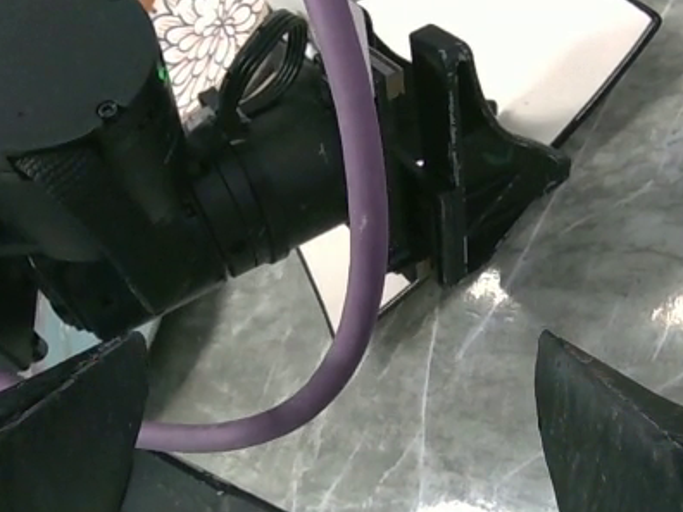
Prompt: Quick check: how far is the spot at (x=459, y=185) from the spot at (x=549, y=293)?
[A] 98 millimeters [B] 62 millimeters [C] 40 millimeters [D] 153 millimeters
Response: A

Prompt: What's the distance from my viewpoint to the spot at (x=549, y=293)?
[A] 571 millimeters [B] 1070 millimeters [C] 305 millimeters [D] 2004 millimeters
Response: C

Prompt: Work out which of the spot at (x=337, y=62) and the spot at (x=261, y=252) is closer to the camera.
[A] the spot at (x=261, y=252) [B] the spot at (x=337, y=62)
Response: B

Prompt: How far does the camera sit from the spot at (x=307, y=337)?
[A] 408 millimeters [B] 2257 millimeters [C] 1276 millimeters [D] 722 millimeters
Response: A

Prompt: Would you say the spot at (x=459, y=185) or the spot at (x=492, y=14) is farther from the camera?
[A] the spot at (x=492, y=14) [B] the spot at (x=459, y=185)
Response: A

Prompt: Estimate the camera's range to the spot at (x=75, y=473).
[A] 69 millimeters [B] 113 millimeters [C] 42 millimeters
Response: B

